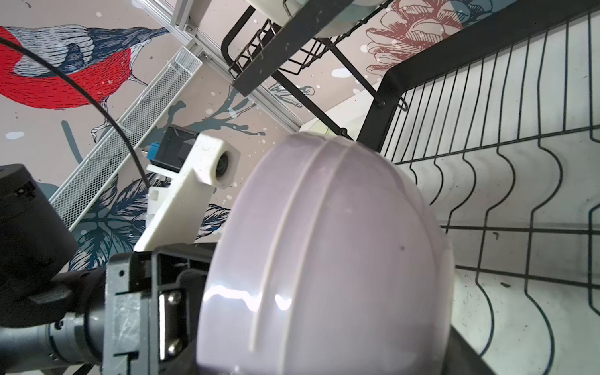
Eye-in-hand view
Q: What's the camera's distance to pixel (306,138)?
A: Its depth is about 9.4 cm.
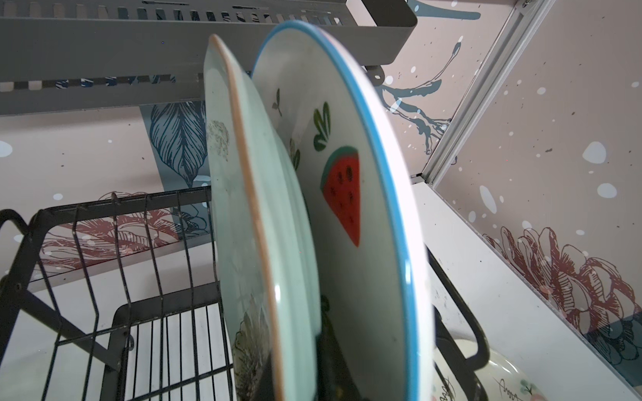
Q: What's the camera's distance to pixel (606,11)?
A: Its depth is about 42.0 cm.
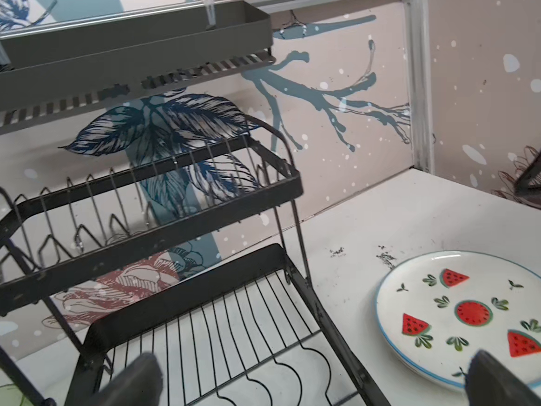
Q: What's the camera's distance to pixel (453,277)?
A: Its depth is about 41.0 cm.
